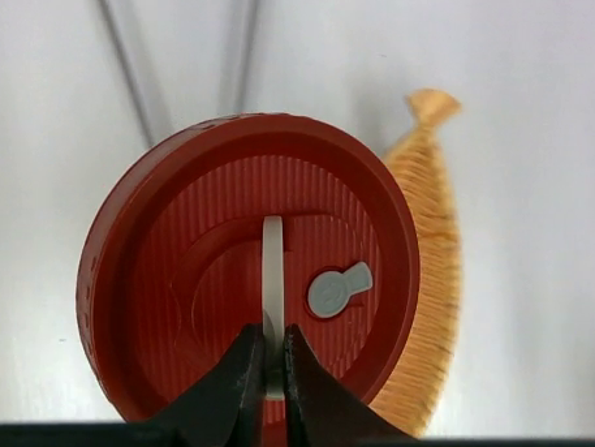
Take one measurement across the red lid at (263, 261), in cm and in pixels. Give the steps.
True span ≈ 11.1 cm
Edges: (78, 277), (417, 248)
Span in the image = √((417 - 78)² + (277 - 248)²) = 340 px
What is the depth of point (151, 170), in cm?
13.6
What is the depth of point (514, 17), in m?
0.338
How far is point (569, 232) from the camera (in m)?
0.351
